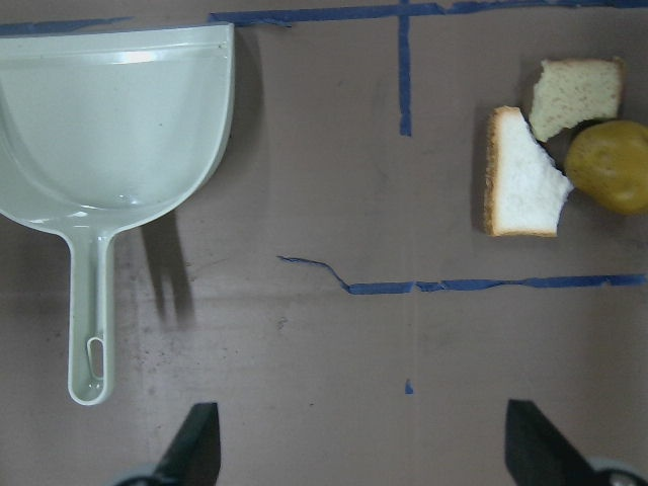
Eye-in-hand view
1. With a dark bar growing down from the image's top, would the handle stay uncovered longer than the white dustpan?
yes
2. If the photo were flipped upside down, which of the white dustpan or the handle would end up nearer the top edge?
the handle
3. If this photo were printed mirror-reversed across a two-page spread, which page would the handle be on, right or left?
right
